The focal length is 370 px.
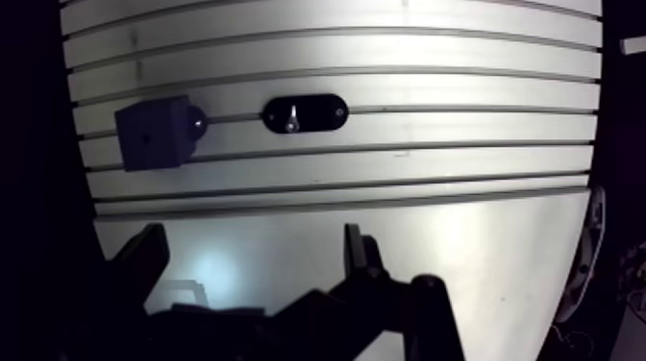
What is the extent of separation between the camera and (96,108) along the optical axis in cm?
43.9

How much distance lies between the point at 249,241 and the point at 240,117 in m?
0.172

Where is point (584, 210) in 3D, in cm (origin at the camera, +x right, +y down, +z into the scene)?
(44.4, 3.4, 49.8)

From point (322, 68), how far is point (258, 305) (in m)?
0.362

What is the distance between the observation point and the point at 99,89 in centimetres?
42.8

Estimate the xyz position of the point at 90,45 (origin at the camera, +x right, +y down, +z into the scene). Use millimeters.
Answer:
(-312, -198, 404)

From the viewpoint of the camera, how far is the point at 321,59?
0.427 m

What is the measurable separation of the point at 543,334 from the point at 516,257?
23.5cm

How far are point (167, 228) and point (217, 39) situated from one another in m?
0.271

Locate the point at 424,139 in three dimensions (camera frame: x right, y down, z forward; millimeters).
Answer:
(138, -67, 467)

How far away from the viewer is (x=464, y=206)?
493 mm

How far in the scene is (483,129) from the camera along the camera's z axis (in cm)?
46.3

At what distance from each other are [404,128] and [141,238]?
380mm

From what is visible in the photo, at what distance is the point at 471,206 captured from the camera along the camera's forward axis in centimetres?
49.3

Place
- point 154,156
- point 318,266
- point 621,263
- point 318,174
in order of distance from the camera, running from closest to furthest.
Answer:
1. point 154,156
2. point 318,174
3. point 318,266
4. point 621,263

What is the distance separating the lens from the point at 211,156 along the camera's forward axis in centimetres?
47.6

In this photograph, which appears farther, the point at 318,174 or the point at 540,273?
the point at 540,273

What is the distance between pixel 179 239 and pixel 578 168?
628 millimetres

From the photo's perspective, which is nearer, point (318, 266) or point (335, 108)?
point (335, 108)

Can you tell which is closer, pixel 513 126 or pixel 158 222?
pixel 513 126

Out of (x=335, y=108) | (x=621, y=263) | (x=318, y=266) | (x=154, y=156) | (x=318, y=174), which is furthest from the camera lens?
(x=621, y=263)

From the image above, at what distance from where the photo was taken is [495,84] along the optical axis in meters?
0.440

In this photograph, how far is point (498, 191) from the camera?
49.7 cm
